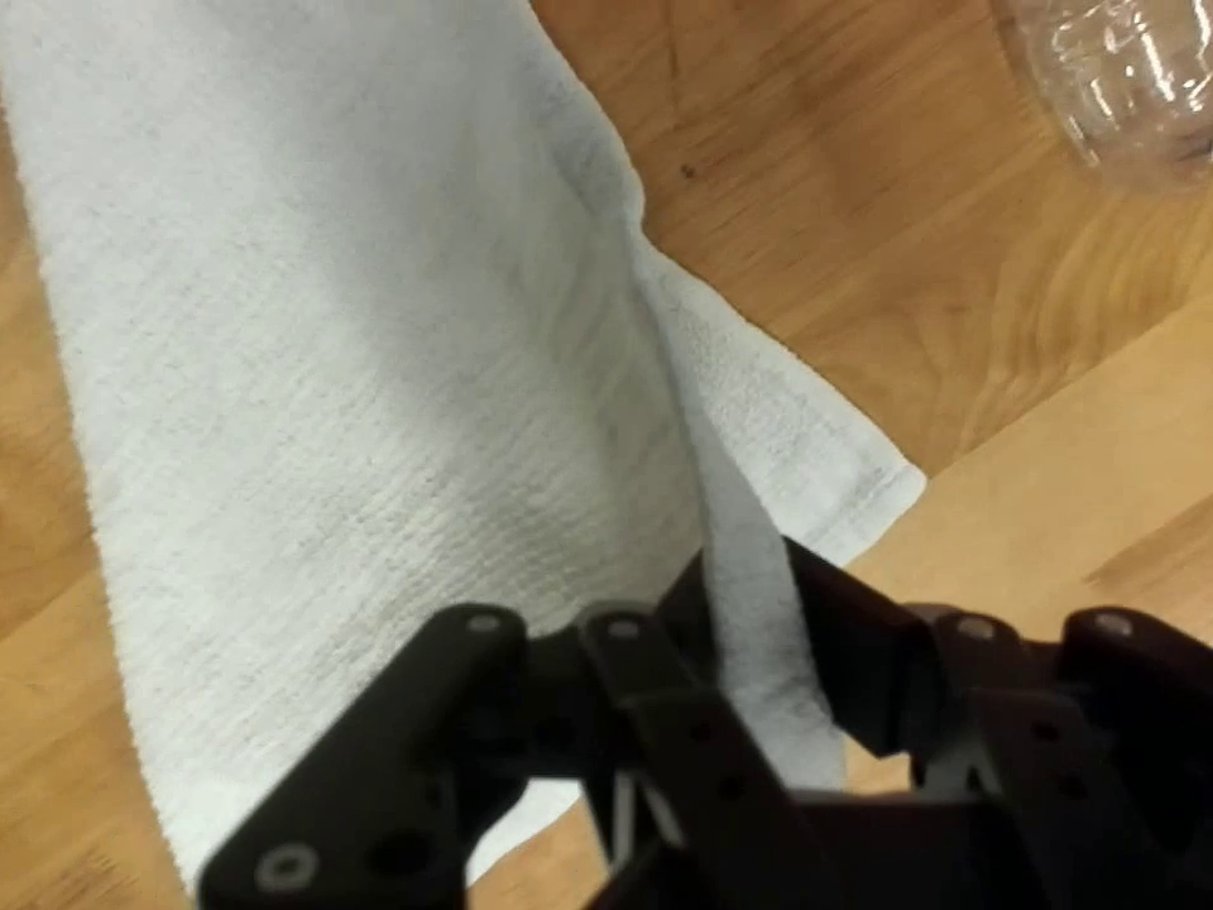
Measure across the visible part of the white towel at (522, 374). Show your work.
Actual span ≈ 21.2 cm
Edges: (77, 441), (767, 338)
Apparent span = √((767 − 77)² + (441 − 338)²) = 698 px
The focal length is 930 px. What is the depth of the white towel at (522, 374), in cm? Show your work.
Distance from the camera = focal length × actual span ÷ apparent span = 930 × 21.2 ÷ 698 = 28.2 cm
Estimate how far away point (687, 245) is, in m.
0.281
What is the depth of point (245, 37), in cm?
24.0
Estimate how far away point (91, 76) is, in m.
0.238
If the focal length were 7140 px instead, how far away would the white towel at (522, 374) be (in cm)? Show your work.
Distance from the camera = focal length × actual span ÷ apparent span = 7140 × 21.2 ÷ 698 = 216.9 cm
